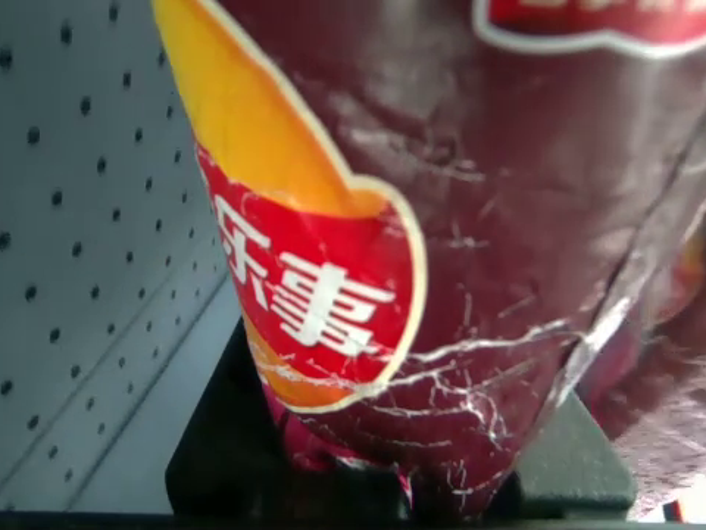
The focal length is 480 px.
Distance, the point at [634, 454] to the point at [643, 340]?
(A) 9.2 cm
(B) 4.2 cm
B
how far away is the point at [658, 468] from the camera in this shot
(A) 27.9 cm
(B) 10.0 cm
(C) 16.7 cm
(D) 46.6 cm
C
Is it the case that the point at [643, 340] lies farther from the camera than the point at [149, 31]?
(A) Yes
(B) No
B
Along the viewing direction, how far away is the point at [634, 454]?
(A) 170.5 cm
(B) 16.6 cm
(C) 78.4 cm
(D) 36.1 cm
B
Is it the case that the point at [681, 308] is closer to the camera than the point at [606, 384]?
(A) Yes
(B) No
A
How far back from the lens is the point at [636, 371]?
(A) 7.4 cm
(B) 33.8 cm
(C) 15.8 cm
C
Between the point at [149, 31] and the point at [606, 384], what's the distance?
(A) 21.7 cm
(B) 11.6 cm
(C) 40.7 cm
A
